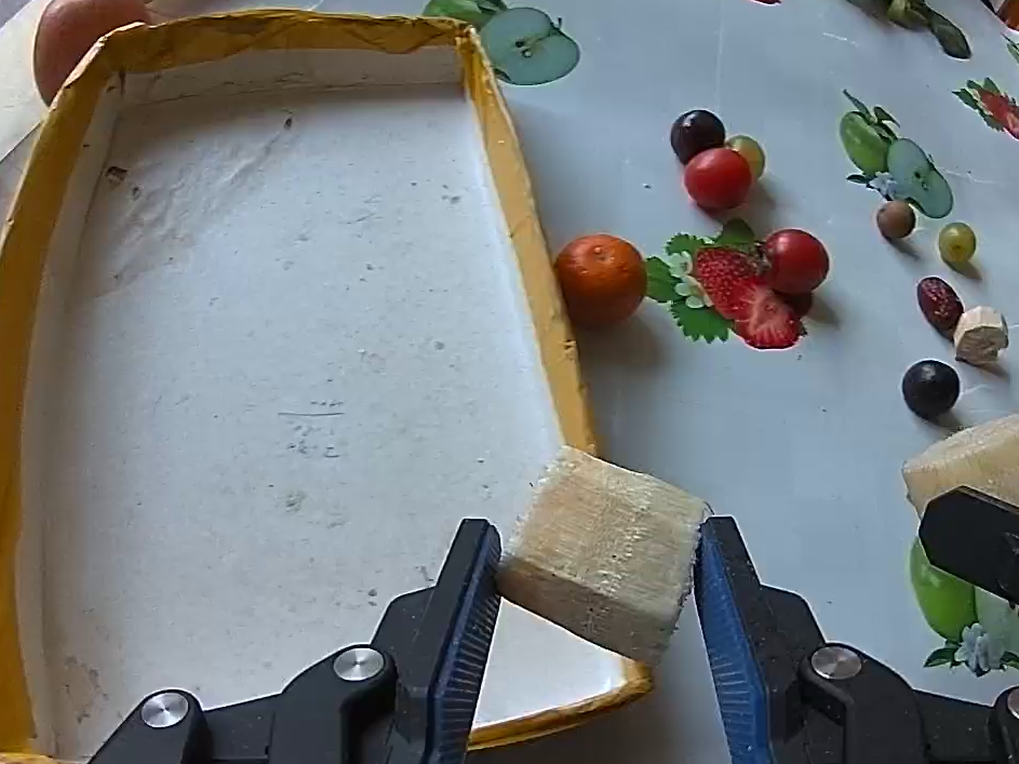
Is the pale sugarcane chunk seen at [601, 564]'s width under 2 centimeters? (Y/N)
N
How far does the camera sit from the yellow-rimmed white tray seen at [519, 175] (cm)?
23.8
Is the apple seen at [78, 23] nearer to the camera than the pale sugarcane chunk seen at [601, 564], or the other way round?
pale sugarcane chunk
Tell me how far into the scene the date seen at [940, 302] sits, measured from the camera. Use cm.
30.9
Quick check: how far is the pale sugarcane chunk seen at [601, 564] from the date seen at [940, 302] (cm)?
27.6
